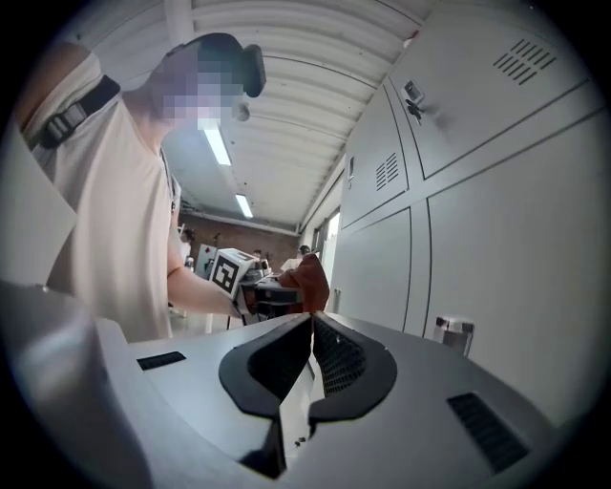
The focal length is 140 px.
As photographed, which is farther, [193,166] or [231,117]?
[193,166]

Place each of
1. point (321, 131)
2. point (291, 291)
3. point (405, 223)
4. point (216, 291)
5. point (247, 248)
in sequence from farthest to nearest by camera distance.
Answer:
point (247, 248)
point (321, 131)
point (216, 291)
point (291, 291)
point (405, 223)

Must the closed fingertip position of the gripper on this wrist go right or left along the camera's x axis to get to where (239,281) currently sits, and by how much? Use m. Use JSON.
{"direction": "left", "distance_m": 0.107}

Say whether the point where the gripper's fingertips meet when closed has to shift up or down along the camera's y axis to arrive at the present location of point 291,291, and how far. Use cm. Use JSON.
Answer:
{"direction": "down", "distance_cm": 2.8}

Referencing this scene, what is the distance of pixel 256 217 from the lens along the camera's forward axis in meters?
4.57

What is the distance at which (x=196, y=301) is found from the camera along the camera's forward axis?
27.1 centimetres

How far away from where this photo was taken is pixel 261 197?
3330mm

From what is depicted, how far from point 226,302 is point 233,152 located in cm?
251.6

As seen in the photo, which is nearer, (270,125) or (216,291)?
(216,291)

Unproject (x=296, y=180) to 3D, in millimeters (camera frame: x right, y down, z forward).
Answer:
(-210, -1134, 2551)

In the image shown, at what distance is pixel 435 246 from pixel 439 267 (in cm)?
2.5

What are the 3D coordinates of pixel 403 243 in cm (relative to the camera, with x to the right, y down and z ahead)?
(14.0, 0.1, 18.9)

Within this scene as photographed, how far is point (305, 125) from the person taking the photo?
4.643 feet

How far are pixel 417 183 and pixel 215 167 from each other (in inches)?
130.44

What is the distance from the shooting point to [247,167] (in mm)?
2306

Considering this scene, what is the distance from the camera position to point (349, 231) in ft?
1.24

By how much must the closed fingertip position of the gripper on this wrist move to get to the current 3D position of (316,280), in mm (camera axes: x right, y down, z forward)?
(21, 8, 120)

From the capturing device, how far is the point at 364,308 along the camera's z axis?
0.25m

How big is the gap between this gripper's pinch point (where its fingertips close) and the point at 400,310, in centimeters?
15.0

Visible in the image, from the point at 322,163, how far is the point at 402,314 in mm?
2266

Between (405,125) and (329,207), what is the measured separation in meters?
2.84

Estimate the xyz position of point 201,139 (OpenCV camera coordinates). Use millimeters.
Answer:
(-1674, -1619, 1694)

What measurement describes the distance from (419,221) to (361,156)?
324 mm

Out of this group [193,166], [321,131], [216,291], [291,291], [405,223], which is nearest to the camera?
[405,223]

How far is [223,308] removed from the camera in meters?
0.26

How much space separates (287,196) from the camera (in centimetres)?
314.2

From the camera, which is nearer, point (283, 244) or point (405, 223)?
point (405, 223)
